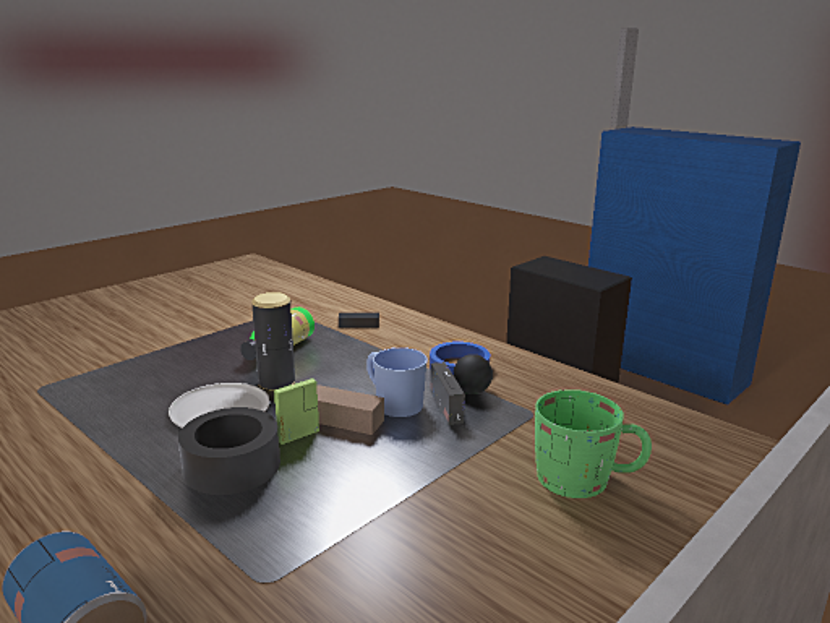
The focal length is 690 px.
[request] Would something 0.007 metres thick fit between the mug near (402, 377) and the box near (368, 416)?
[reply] Yep.
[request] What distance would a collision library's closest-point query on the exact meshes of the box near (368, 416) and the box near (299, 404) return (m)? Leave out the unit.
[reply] 0.011
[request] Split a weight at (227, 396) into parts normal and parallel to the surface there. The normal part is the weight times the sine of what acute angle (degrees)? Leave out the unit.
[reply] 88
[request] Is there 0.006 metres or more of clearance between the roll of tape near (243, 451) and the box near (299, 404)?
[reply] Yep.
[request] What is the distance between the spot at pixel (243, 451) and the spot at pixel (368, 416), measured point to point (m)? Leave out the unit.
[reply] 0.175
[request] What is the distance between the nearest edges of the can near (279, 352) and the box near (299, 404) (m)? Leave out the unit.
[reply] 0.117
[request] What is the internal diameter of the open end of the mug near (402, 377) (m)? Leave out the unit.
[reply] 0.070
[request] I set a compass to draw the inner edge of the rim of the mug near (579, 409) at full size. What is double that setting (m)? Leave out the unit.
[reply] 0.091
